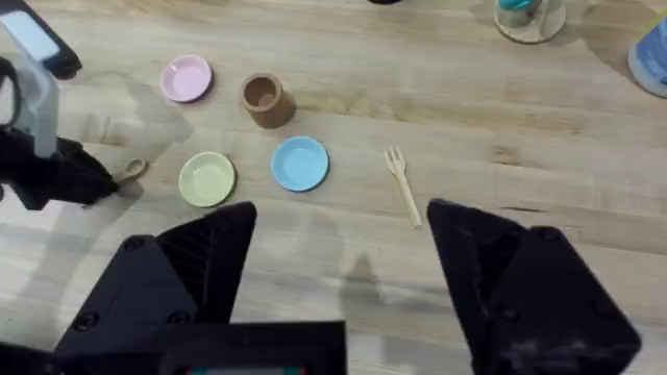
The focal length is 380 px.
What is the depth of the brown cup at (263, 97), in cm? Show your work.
Real span ≈ 8.0 cm
Edges: (247, 78), (286, 123)
Span in the image = √((286 − 247)² + (123 − 78)²) = 60 px
Distance = focal length × real span ÷ span in the image = 380 × 8.0 ÷ 60 = 50.7 cm
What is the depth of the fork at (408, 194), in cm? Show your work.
Real span ≈ 11.4 cm
Edges: (389, 147), (420, 224)
Span in the image = √((420 − 389)² + (224 − 147)²) = 83 px
Distance = focal length × real span ÷ span in the image = 380 × 11.4 ÷ 83 = 52.2 cm
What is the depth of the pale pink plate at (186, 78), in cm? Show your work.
Real span ≈ 8.1 cm
Edges: (161, 78), (212, 78)
Span in the image = 212 − 161 = 51 px
Distance = focal length × real span ÷ span in the image = 380 × 8.1 ÷ 51 = 60.4 cm
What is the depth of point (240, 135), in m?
0.554
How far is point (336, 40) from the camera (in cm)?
58.2
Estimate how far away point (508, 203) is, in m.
0.491
